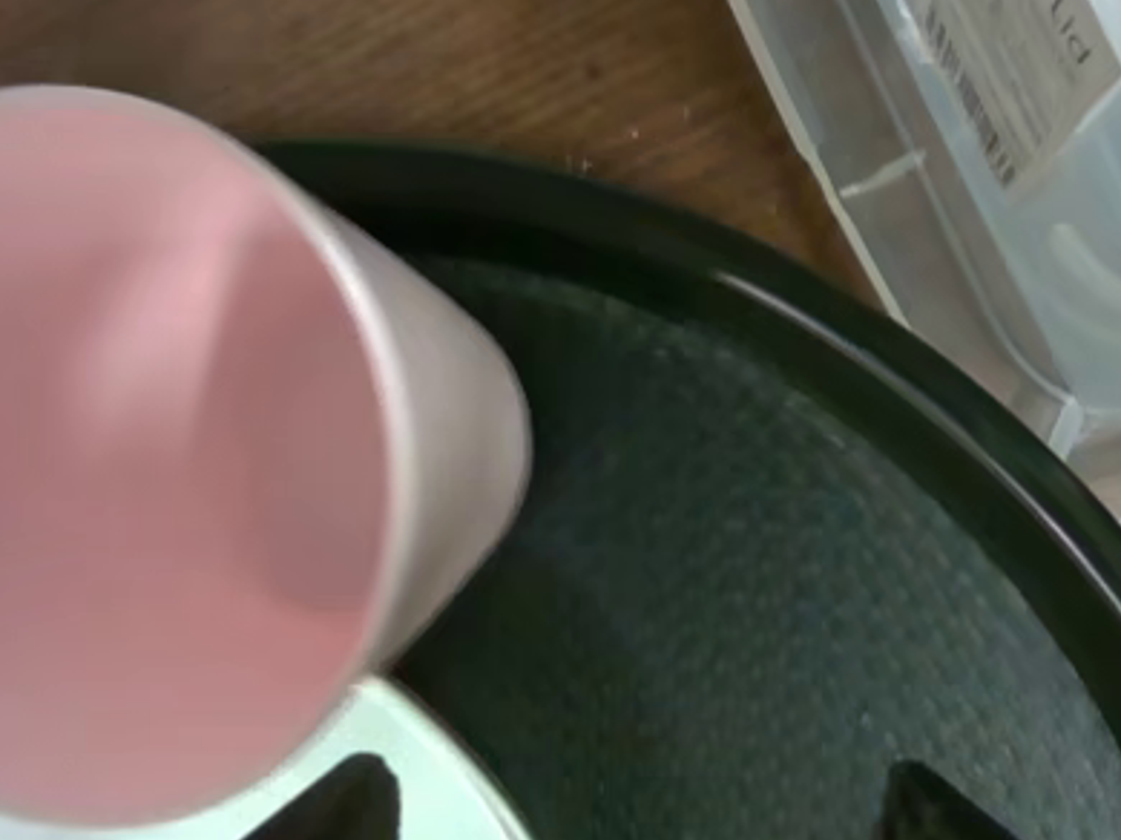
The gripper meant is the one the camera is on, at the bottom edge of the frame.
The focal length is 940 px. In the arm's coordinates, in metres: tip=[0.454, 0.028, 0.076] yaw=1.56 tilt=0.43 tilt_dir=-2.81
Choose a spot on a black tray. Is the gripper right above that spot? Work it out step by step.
Black tray: pixel (806, 591)
Spot straight below the gripper: (696, 642)
Offset right in the image ≈ 0.020 m
Offset up in the image ≈ 0.010 m
Image right, in the arm's axes = (cos(yaw), sin(yaw)) = (cos(1.56), sin(1.56)) = (0.011, 1.000)
Image up, in the arm's axes = (-sin(yaw), cos(yaw)) = (-1.000, 0.011)
Move = offset right × image right + offset up × image up = 0.020 × (0.011, 1.000) + 0.010 × (-1.000, 0.011) = (-0.010, 0.020) m
New position = tip + move = (0.454, 0.028) + (-0.010, 0.020) = (0.444, 0.048) m
Length of the move = √((-0.010)² + 0.020²) = 0.022 m
Lined up (within 0.02 m)? 0.022 ≥ 0.02, so no
